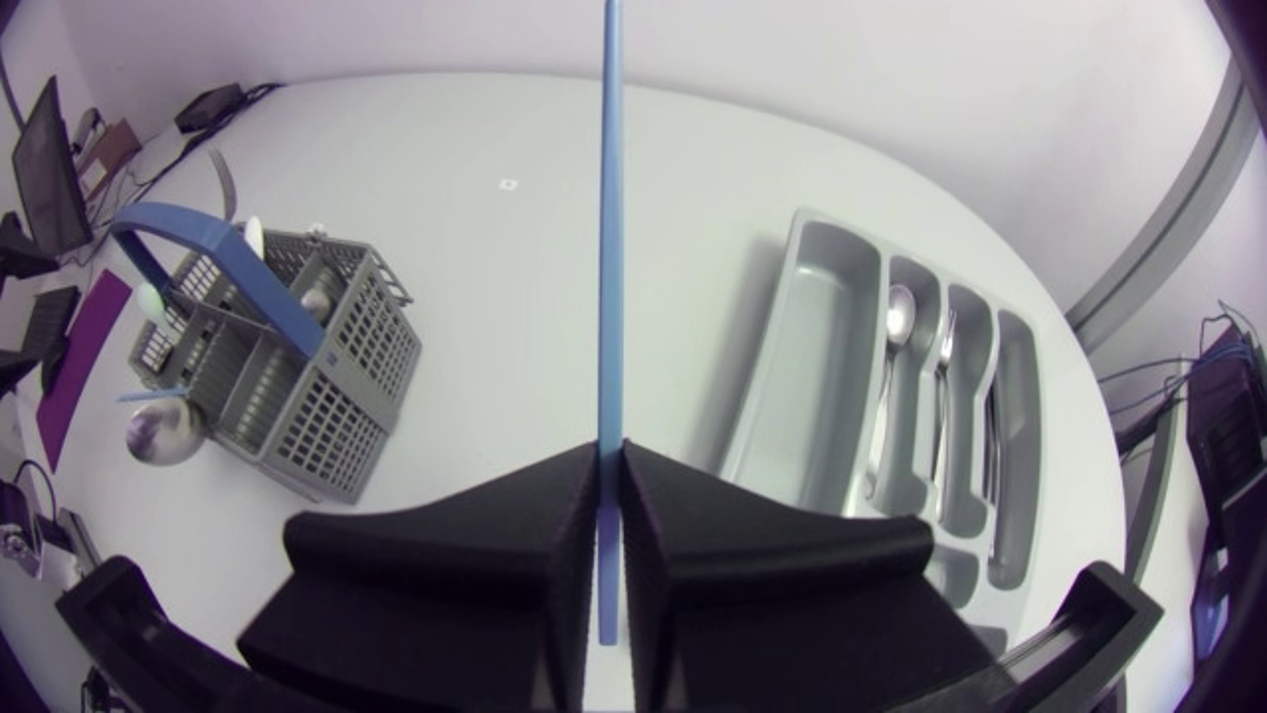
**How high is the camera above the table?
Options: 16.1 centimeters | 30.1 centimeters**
30.1 centimeters

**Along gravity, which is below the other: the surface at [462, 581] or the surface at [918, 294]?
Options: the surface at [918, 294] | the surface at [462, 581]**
the surface at [918, 294]

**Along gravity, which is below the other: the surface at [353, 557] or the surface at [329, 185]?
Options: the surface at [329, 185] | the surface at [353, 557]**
the surface at [329, 185]

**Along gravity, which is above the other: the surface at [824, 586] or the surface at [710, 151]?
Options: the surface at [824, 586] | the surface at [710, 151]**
the surface at [824, 586]

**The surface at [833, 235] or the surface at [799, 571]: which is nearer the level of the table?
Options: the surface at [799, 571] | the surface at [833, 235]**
the surface at [833, 235]

